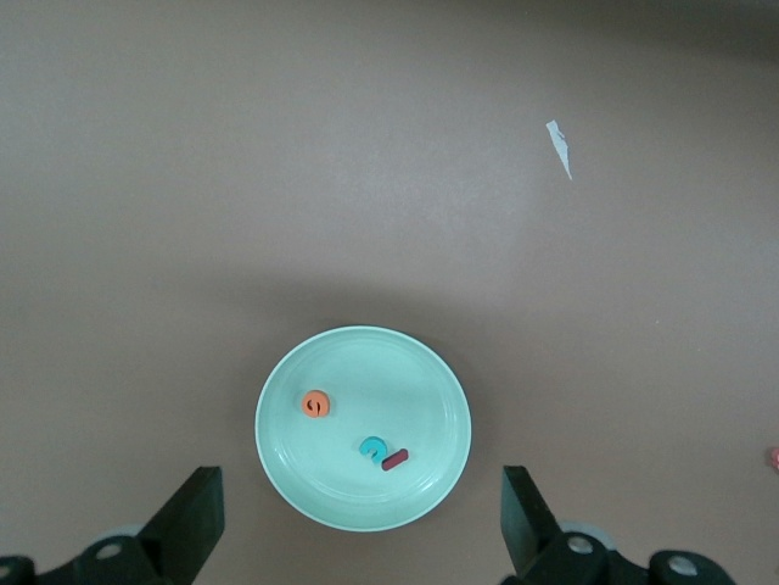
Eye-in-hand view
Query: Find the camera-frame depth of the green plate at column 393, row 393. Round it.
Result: 18 inches
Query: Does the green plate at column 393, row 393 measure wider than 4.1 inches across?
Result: yes
